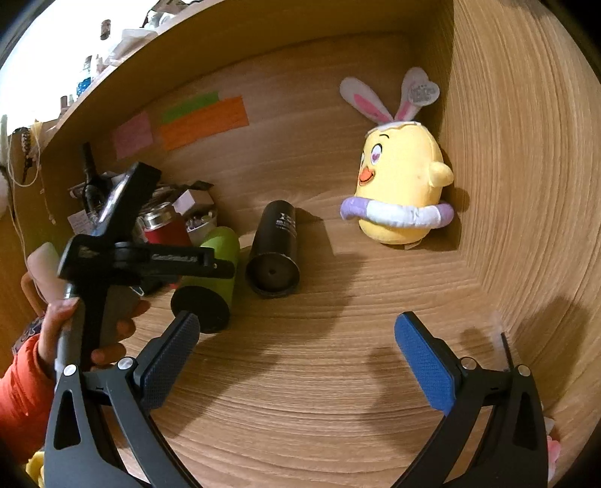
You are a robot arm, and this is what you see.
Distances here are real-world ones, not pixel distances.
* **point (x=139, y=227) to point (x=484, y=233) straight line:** 568 mm.
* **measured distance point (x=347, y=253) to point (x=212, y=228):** 265 mm.
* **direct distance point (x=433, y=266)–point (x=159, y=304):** 391 mm.
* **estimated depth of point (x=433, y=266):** 263 mm.
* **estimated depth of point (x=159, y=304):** 299 mm.
